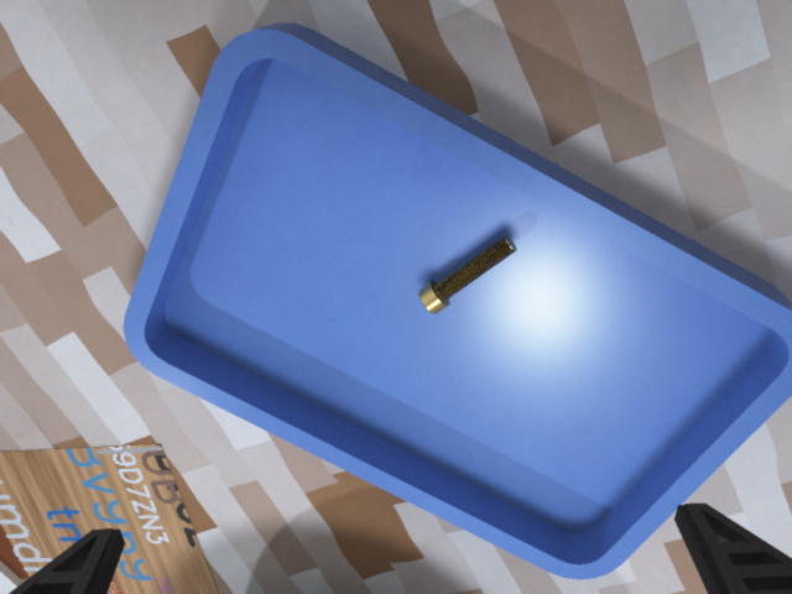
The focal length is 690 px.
<question>How far do I need to slide sideways to line up with the tray near x=478, y=389?
A) right 3 cm
B) left 3 cm</question>
<answer>A) right 3 cm</answer>
<question>The bolt near x=464, y=275, left or right of the fingertips, and how much?
A) right 2 cm
B) left 2 cm</question>
<answer>A) right 2 cm</answer>
<question>Can you tell me the distance from the gripper's fingers to the spot at pixel x=389, y=272?
A) 15 cm
B) 33 cm
C) 22 cm
D) 10 cm</question>
<answer>D) 10 cm</answer>
<question>Fingertips to the spot at pixel x=626, y=588, what's the distance?
A) 10 cm
B) 6 cm
C) 18 cm</question>
<answer>C) 18 cm</answer>
<question>Do you know how far the fingertips are from the spot at pixel x=590, y=178?
A) 24 cm
B) 12 cm</question>
<answer>B) 12 cm</answer>
<question>I need the approach-axis distance from the fingertips to the bolt near x=464, y=275.
A) 9 cm
B) 6 cm</question>
<answer>A) 9 cm</answer>
